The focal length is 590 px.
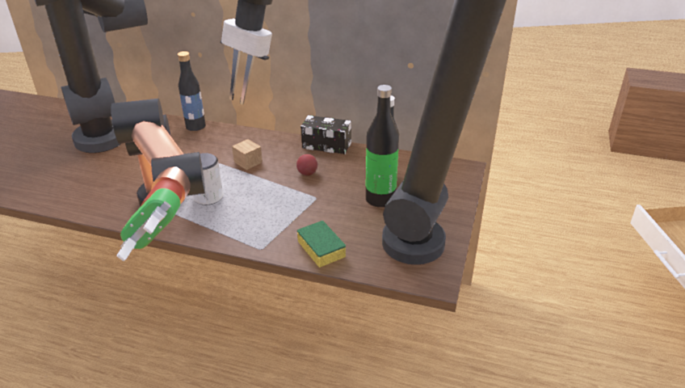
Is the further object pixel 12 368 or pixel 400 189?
pixel 12 368

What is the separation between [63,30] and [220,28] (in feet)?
1.57

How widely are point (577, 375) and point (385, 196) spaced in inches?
34.52

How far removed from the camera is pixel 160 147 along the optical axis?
119.3 centimetres

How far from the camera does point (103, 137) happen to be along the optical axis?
1.67m

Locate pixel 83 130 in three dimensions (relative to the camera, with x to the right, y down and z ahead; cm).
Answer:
(-73.0, -17.9, 166.3)

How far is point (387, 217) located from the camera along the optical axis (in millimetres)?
1242

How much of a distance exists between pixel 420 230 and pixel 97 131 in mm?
990

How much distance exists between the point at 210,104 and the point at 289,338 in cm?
81.5

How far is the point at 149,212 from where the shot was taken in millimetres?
1020

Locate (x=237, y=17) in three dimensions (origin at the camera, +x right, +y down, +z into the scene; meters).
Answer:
(-0.219, -0.367, 1.227)

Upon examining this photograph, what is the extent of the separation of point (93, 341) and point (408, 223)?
1.22 m

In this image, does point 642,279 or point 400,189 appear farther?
point 642,279

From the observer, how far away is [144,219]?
1027mm

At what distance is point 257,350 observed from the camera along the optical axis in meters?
1.86

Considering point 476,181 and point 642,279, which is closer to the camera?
point 476,181

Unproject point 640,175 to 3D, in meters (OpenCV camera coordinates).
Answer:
(1.334, -0.081, 2.641)

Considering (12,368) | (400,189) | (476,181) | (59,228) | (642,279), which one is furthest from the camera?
(59,228)

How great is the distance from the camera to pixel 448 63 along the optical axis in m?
1.02

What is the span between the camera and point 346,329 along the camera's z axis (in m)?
1.93

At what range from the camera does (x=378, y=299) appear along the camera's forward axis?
203.3 centimetres

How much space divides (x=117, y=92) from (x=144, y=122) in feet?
3.15

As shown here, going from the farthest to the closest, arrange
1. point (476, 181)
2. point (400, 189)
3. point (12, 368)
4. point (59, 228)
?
1. point (59, 228)
2. point (12, 368)
3. point (476, 181)
4. point (400, 189)
